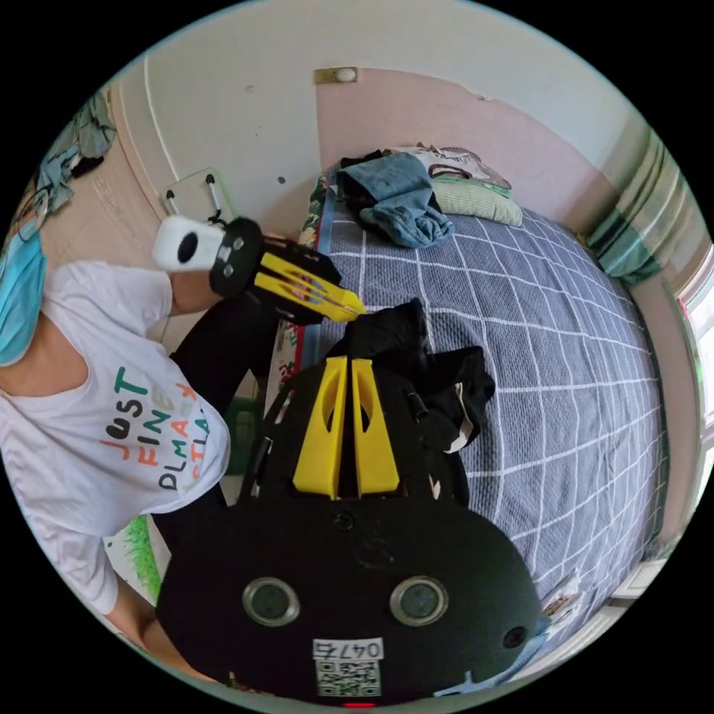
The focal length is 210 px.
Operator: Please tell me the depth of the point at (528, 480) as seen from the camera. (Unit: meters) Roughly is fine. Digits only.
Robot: 0.36
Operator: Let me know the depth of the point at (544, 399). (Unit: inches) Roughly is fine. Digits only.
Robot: 17
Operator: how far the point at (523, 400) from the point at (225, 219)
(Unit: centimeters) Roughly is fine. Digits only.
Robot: 176
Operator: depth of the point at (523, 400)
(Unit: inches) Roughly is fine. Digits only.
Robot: 17
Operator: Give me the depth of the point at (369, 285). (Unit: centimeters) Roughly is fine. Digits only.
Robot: 51
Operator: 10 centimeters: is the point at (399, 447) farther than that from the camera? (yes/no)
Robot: No.
